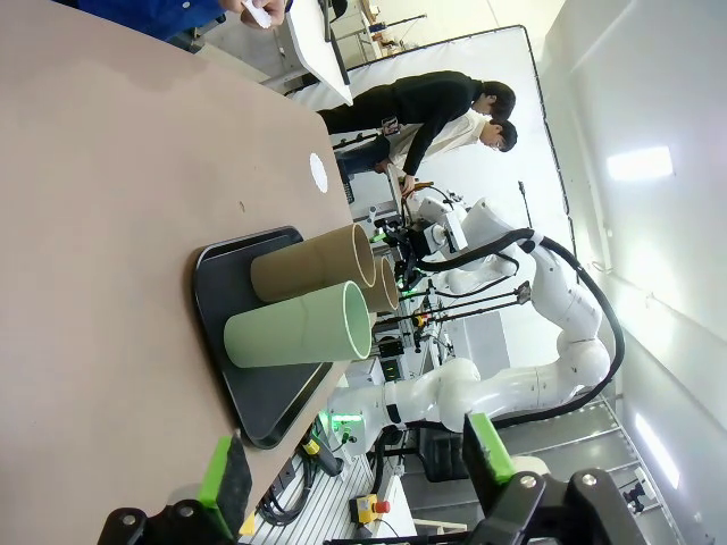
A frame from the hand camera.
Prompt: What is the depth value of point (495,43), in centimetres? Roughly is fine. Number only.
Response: 284

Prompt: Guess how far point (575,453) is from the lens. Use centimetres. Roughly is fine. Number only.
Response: 340

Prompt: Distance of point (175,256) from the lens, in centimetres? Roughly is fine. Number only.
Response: 41

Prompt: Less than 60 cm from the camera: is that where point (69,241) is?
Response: yes

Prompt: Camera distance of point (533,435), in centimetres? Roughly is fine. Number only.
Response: 367

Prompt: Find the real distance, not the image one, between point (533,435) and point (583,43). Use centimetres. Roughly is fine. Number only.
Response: 390

